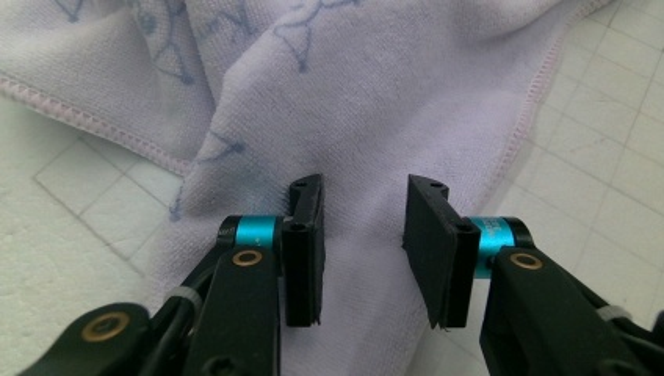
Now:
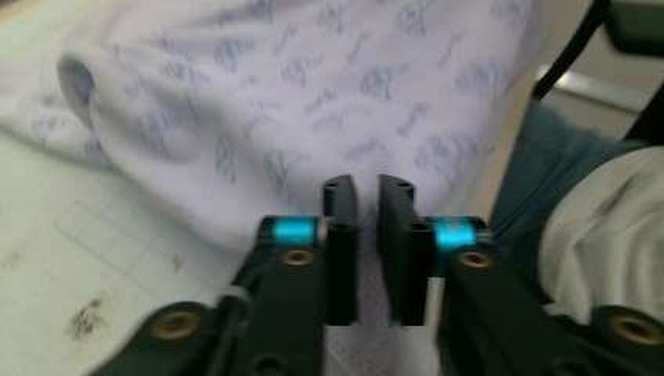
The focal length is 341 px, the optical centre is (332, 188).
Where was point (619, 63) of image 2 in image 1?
out of view
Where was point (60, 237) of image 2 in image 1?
[48, 207]
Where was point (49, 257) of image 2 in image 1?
[26, 248]
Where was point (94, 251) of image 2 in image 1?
[116, 247]
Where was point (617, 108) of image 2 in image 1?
out of view
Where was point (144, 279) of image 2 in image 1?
hidden
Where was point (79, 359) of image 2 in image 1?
out of view
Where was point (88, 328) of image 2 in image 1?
out of view
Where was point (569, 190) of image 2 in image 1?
out of view
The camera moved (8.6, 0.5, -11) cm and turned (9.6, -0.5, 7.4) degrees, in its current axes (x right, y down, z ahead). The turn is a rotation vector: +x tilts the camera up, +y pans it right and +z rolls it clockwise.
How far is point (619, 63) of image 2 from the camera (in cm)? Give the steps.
In image 1: out of view, so can't triangulate
Depth ≈ 105.1 cm
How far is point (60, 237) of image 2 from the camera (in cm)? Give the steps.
In image 1: (48, 207)
Lens distortion: small
Corrected for the turn = (48, 207) rotated by (-9.6, 0.5, -7.4) degrees = (52, 303)
Shift in y = 303 − 237 = 66 px
Pixels from centre = 303 − 188 = 115 px
Depth = (focal length × move down − pixels from centre × move ahead) ÷ shift = (341 × 0.5 − 115 × (-11)) ÷ 66 = (170.5 − (-1265)) ÷ 66 = 1435.5 ÷ 66 = 21.8 cm
